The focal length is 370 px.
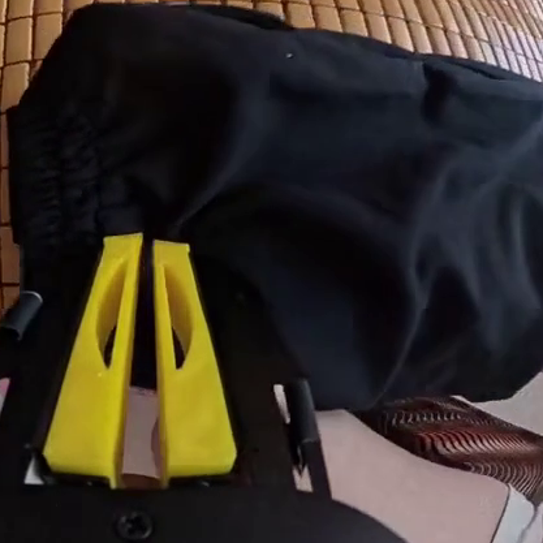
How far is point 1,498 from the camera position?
42 mm

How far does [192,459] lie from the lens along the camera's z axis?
63 mm

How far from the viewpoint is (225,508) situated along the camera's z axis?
5.3cm

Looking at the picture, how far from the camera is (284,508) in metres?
0.056

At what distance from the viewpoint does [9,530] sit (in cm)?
3.8

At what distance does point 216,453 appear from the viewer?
65 millimetres

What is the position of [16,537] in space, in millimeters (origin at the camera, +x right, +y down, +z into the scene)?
(-34, 42, 38)

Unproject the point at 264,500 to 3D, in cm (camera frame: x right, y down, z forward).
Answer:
(0.1, 3.8, 5.6)

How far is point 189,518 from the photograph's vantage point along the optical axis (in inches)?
1.97

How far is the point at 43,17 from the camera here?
222 mm

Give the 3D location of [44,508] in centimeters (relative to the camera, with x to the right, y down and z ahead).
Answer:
(-3.2, 3.9, 4.3)

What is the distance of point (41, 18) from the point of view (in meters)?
0.221
